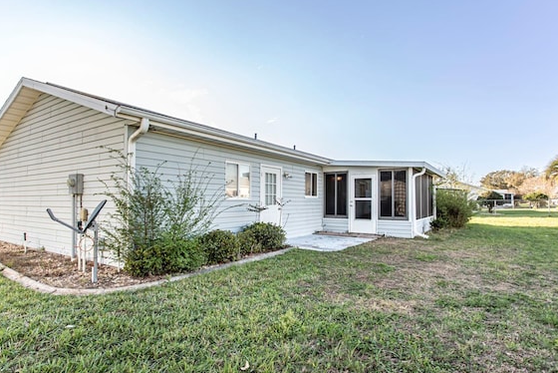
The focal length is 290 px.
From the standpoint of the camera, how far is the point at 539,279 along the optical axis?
15.4ft

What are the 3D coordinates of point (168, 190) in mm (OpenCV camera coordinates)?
(-2175, 90, 5797)

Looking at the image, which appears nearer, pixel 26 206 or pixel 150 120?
pixel 150 120

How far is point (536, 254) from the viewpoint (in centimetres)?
671

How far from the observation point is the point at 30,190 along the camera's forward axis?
7569 mm

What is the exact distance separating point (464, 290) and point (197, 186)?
517 cm

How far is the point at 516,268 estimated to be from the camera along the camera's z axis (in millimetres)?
5446

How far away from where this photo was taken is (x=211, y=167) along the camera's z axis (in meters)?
6.76

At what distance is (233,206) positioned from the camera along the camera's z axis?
24.0ft

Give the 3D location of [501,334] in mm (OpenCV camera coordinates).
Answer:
(2109, 1402, 2763)

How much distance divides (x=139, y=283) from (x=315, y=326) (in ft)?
9.47

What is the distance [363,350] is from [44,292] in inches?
161

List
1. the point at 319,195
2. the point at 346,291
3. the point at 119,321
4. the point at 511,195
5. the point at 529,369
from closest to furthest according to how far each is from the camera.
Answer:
the point at 529,369 < the point at 119,321 < the point at 346,291 < the point at 319,195 < the point at 511,195

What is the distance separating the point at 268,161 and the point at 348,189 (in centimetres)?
353

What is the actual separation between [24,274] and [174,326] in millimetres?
3794

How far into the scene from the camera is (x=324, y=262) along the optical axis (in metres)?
5.84

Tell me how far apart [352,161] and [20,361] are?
30.4ft

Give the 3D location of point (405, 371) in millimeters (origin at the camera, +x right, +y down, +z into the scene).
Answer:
(936, 1373, 2170)

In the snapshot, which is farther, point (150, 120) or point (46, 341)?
point (150, 120)

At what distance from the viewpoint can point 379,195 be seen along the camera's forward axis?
10003 mm

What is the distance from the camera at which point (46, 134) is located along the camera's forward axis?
277 inches

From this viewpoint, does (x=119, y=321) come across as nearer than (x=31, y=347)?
No

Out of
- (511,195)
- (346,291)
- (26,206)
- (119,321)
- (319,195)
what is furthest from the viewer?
(511,195)
